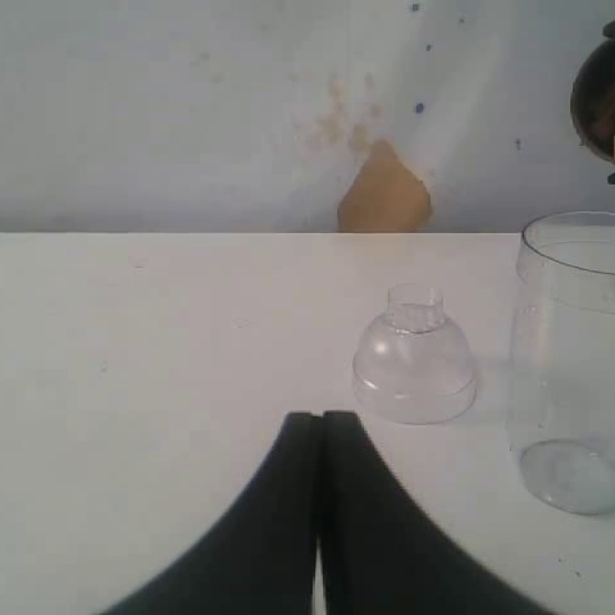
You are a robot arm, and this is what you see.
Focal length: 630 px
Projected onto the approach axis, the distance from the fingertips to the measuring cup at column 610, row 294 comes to 5 inches.
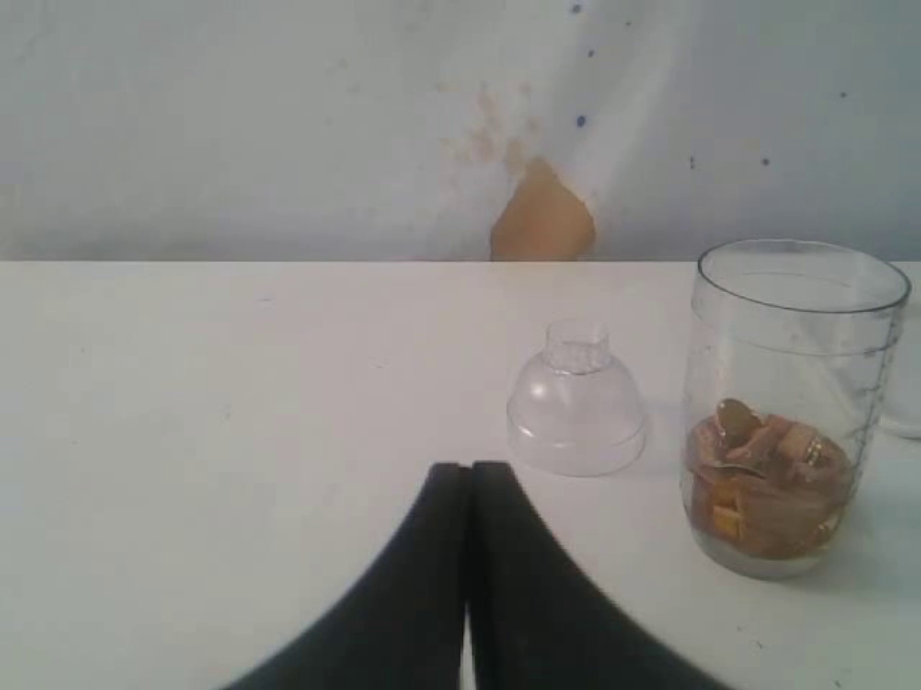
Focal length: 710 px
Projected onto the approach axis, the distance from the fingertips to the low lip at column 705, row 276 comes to 7 inches.
